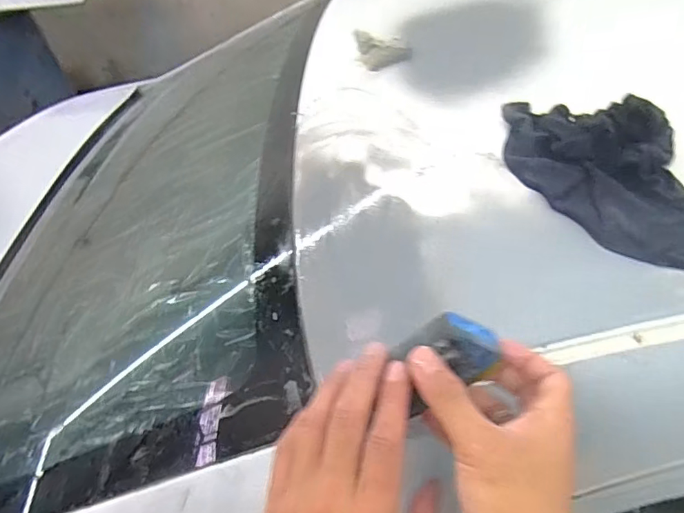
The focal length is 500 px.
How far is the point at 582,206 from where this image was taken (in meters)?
0.438

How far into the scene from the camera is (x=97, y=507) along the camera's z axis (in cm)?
51.0

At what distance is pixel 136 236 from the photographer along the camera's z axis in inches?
29.13

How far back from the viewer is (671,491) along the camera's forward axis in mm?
356

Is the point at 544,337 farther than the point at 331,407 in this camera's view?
Yes

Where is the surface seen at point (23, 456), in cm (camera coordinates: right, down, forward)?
(-36.7, 23.2, 62.0)

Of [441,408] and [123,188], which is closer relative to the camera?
[441,408]

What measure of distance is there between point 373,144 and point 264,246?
17.6 centimetres

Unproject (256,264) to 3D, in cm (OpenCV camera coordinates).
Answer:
(-9.5, 0.9, 57.7)

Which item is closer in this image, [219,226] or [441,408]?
[441,408]

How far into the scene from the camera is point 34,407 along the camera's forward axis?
64.7 cm

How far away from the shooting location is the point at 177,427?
0.516 meters

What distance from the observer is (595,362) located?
0.369 m

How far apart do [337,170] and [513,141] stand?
0.205m

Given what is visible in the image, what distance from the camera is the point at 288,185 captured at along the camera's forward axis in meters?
0.627

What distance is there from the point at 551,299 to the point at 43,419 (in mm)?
589

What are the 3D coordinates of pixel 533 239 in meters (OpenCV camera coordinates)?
(0.177, -0.016, 0.446)

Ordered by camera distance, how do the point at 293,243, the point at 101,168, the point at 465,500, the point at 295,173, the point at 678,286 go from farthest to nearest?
the point at 101,168 → the point at 295,173 → the point at 293,243 → the point at 678,286 → the point at 465,500

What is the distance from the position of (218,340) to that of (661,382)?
16.27 inches

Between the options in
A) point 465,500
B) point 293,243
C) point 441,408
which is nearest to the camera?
point 465,500

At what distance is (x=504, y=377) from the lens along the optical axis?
33.1 cm

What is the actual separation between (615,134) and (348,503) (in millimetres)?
388

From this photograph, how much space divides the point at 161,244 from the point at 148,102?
78.8 centimetres
